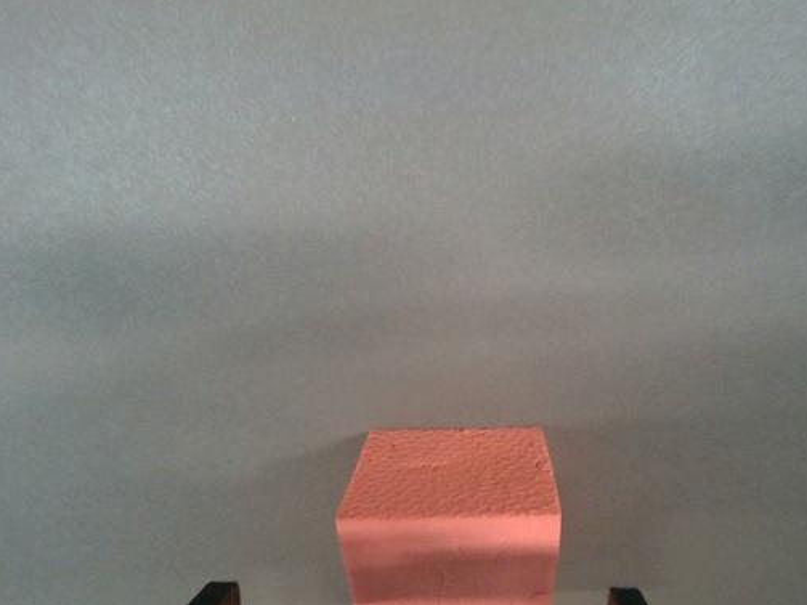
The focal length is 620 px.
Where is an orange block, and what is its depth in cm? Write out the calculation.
Pixel: (450, 517)
Endpoints: (345, 564), (555, 564)
Apparent size = 555 − 345 = 210 px
Actual size ≈ 5.5 cm
Distance from the camera = focal length × actual size ÷ apparent size = 620 × 5.5 ÷ 210 = 16.2 cm
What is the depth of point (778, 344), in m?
0.198
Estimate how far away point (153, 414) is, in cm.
21.5
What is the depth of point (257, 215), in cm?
19.1
